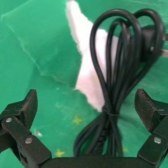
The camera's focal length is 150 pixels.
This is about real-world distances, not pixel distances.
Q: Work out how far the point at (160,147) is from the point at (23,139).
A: Between the point at (160,147) and the point at (23,139), the distance is 0.073 m.
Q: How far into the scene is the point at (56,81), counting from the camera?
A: The scene depth at the point at (56,81) is 0.193 m.
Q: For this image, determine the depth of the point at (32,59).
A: Looking through the camera, the point at (32,59) is about 0.193 m away.
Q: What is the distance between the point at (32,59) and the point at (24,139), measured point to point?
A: A string stretched from the point at (32,59) to the point at (24,139) would measure 0.132 m.
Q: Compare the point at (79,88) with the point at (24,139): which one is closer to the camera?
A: Of the point at (79,88) and the point at (24,139), the lower depth value goes to the point at (24,139).
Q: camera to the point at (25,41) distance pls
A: Looking through the camera, the point at (25,41) is about 0.184 m away.
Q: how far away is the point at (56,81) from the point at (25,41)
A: The distance of the point at (25,41) from the point at (56,81) is about 0.063 m.
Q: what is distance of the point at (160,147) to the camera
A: The z-distance from the camera to the point at (160,147) is 0.081 m.
